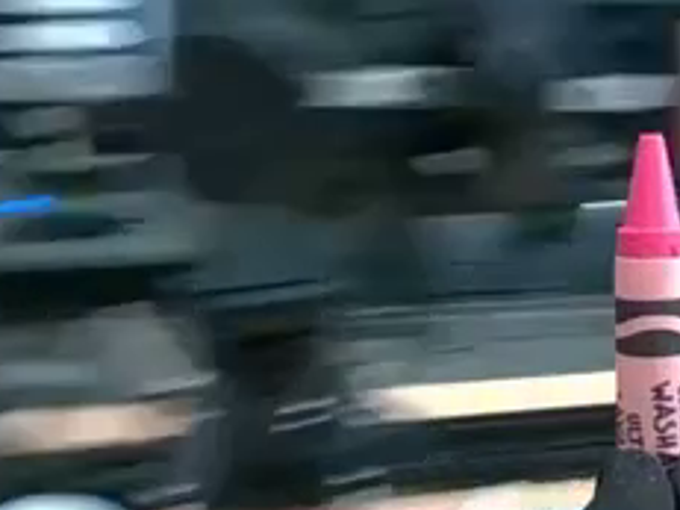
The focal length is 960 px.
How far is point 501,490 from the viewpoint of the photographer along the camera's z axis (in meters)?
0.586

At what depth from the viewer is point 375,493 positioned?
59.0 centimetres

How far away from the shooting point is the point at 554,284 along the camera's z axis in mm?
3617

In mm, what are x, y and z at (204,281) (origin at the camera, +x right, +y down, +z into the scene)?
(-69, 16, 556)

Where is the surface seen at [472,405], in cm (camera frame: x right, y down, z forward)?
(9.8, 11.0, 69.9)

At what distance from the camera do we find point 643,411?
4.38 inches

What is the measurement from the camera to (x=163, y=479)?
0.603 meters

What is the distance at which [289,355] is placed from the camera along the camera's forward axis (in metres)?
0.584

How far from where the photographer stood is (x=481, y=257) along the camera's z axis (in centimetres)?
363.5

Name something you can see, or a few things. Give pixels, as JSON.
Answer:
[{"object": "pink crayon", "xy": [652, 305]}]

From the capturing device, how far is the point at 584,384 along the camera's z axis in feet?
2.357
